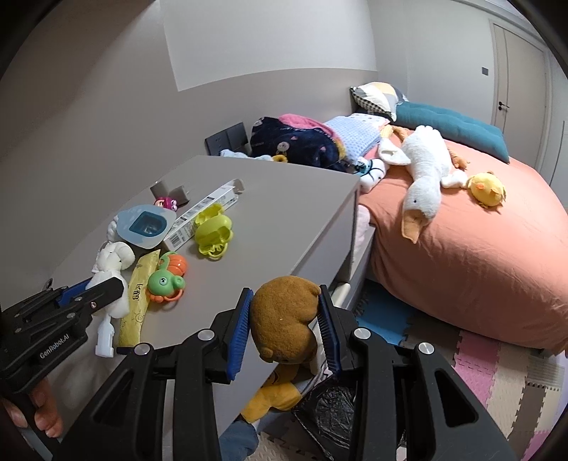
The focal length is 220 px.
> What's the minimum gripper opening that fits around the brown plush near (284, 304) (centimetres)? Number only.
2.9
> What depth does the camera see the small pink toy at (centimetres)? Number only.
34.5
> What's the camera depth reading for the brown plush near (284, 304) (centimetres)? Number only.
9.7
